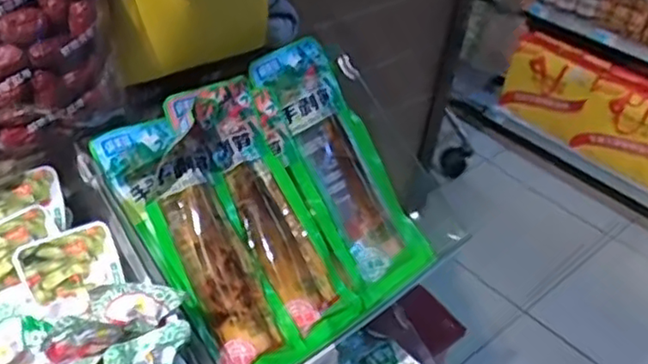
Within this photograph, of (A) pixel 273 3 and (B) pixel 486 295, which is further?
(B) pixel 486 295

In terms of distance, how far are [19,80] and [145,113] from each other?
126mm

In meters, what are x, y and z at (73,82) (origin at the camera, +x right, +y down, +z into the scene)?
(-0.187, -0.074, 0.490)

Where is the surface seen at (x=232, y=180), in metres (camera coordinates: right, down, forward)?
(-0.085, -0.001, 0.612)

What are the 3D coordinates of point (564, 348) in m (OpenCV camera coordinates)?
(0.780, 0.543, 2.137)

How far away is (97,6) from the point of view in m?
0.486

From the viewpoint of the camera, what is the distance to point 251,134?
24.87 inches

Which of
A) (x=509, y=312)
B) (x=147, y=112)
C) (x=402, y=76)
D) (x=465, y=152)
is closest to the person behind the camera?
(x=147, y=112)

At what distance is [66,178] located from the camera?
0.536 metres

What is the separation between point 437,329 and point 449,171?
5.058 ft

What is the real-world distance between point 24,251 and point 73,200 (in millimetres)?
63

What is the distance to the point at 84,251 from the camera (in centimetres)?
52.7

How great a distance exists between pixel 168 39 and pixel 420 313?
91.9cm

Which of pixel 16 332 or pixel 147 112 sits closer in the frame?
pixel 16 332

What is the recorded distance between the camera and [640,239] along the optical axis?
8.600 ft

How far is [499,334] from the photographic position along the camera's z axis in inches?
82.24

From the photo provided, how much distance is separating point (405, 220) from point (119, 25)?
1.131 ft

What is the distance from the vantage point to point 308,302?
0.586m

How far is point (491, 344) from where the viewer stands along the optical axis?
204.3 cm

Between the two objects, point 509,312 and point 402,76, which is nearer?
point 402,76

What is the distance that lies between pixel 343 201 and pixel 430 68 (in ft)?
1.940

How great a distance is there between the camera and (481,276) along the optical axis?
7.584 feet

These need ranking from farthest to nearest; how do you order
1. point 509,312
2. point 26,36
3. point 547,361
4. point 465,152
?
1. point 465,152
2. point 509,312
3. point 547,361
4. point 26,36
